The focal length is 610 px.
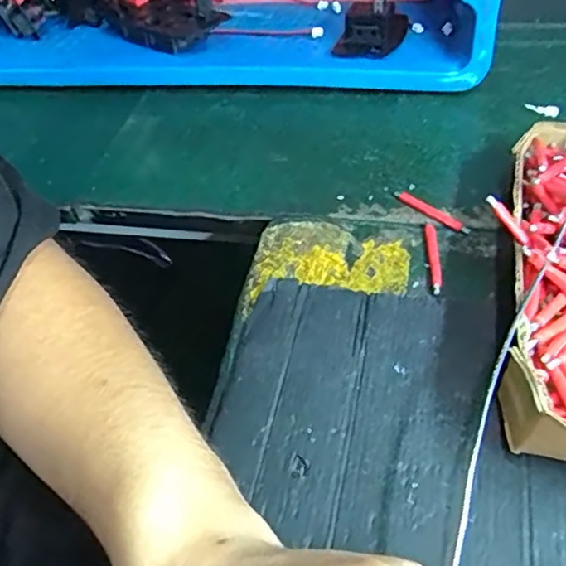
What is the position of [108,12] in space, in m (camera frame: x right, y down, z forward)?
(-0.168, -0.262, 0.593)

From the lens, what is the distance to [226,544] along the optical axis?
0.698ft

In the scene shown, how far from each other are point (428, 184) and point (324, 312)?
13.8 centimetres

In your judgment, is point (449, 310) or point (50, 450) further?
point (449, 310)

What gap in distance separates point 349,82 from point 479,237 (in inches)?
7.63

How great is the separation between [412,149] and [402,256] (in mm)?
113

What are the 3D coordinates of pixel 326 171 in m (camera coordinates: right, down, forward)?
(0.031, -0.081, 0.442)

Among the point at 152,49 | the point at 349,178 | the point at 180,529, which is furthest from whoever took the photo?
the point at 152,49

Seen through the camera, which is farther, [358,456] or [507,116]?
[507,116]

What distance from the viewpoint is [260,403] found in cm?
30.6

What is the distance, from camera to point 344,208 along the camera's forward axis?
407 mm

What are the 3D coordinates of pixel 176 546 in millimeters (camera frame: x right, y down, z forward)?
(-37, 92, 211)

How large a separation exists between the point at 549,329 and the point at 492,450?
6.2 centimetres

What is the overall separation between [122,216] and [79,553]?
0.746ft

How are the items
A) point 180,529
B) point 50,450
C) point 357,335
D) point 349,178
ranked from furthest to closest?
point 349,178
point 357,335
point 50,450
point 180,529

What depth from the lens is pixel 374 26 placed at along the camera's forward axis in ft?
1.655

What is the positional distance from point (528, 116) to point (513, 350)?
264mm

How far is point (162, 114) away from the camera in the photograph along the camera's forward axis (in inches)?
20.38

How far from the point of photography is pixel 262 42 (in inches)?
21.65

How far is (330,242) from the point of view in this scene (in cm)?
38.2

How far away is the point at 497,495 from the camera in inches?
10.26

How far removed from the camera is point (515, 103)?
1.545ft

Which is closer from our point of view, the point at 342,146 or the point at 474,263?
the point at 474,263
